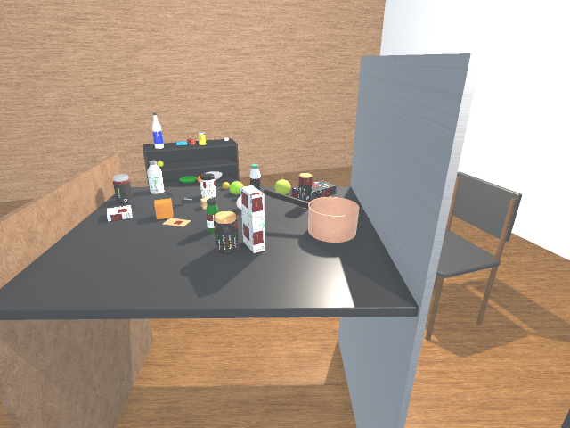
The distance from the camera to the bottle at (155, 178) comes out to 1.53 m.
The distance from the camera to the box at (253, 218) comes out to 1.04 m.
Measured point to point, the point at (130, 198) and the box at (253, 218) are 0.69 m apart.
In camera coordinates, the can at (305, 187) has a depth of 1.37 m.
